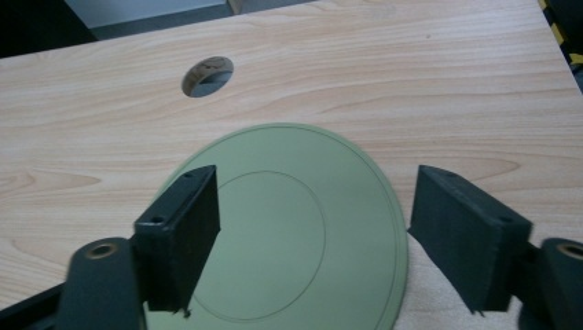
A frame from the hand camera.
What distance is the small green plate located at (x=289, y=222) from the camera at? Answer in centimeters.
Estimated at 16.4 cm.
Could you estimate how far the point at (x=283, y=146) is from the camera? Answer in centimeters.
I'd estimate 19.3 cm.
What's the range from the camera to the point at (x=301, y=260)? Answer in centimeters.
It's roughly 15.1 cm from the lens.
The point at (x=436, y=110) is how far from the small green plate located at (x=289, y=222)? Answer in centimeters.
Around 11.2 cm.
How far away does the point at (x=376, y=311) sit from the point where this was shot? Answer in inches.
Close to 5.2 in.
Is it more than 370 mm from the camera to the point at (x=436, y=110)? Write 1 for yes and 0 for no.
0
